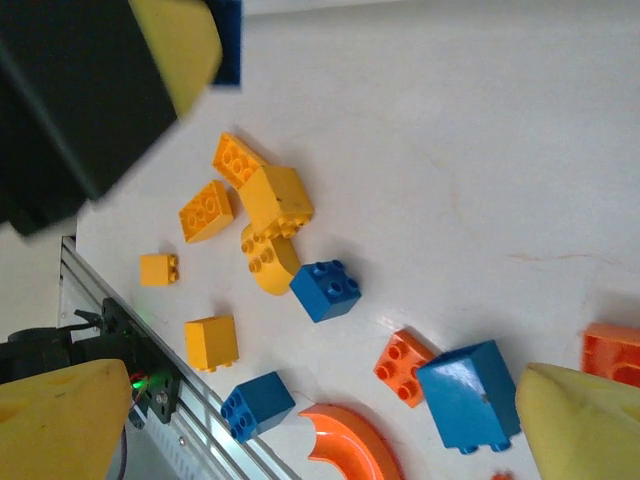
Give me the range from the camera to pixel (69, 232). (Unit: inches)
around 26.4 in
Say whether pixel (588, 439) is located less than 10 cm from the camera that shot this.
yes
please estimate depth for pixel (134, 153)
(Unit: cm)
around 10.9 cm
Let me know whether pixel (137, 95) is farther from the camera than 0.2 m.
no
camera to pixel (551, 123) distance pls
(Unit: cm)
around 17.6 cm
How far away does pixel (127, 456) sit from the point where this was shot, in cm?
around 52.5 cm
